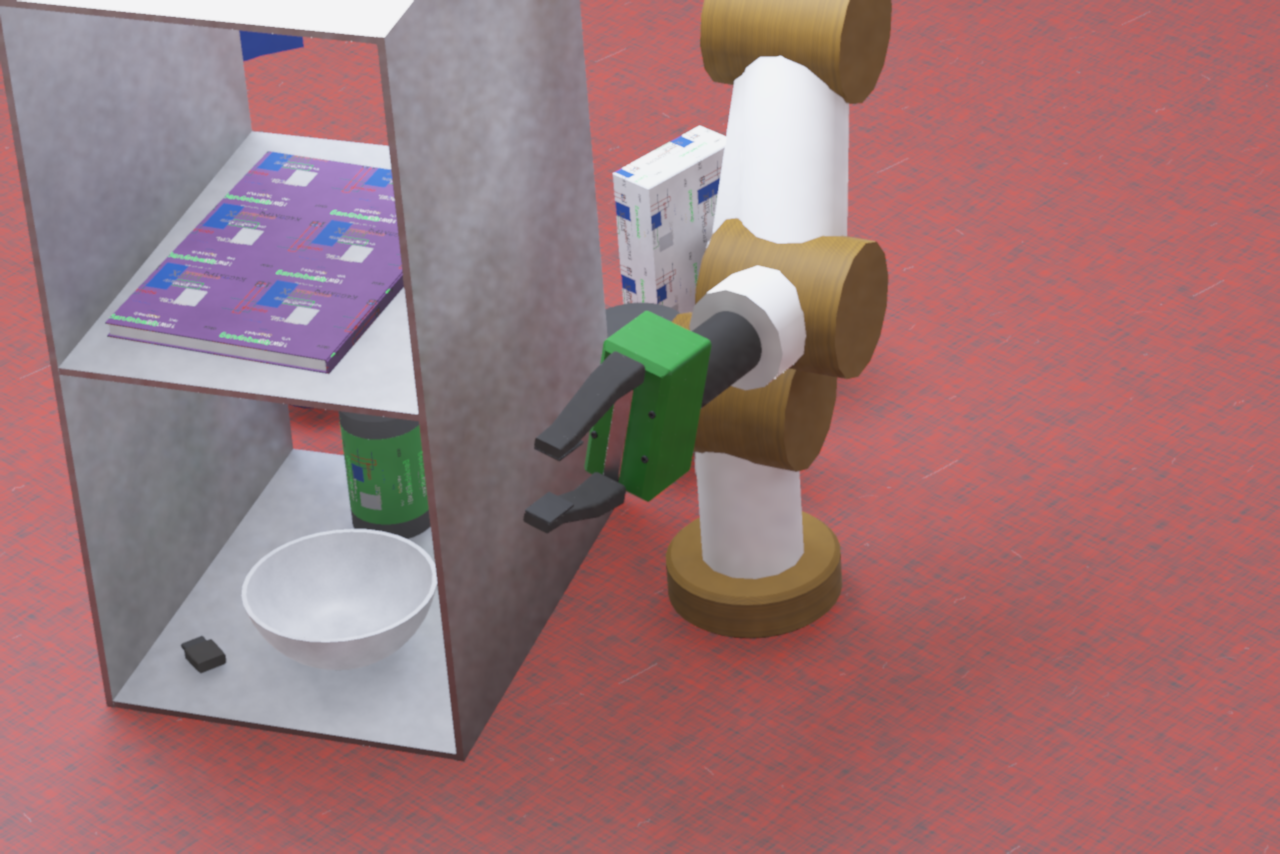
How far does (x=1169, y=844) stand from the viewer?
8.947 feet

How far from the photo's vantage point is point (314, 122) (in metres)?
3.607

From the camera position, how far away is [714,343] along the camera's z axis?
108.09 inches

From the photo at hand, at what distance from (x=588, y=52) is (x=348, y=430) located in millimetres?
748

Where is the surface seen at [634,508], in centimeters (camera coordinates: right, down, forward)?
(-0.4, 5.8, 308.8)

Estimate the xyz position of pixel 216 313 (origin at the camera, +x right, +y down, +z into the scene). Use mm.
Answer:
(-275, -74, 2802)

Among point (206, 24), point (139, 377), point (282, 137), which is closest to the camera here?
point (206, 24)

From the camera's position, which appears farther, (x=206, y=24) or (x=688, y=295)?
(x=688, y=295)

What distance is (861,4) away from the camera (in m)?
2.837

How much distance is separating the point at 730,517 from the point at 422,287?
0.350 metres

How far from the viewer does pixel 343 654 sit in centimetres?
289.0

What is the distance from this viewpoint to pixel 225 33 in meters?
2.966

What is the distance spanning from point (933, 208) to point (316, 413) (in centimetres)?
53.8

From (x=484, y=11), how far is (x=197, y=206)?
32.8 cm

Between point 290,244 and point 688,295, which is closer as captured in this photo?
point 290,244

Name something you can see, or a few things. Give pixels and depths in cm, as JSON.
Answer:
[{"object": "bowl", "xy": [340, 597], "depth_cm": 299.1}, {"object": "plug", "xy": [203, 654], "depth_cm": 294.6}]

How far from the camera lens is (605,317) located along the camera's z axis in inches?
118.77

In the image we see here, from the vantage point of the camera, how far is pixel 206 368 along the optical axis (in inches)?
108.92
